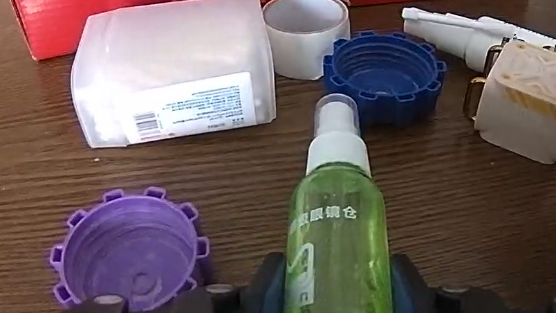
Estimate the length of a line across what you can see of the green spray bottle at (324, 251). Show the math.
Real span ≈ 2.6 cm
Endpoints: (287, 250), (387, 253)
Apparent span = √((387 - 287)² + (253 - 250)²) = 100 px
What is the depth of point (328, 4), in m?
0.26
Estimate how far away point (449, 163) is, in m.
0.21
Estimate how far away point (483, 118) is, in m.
0.22
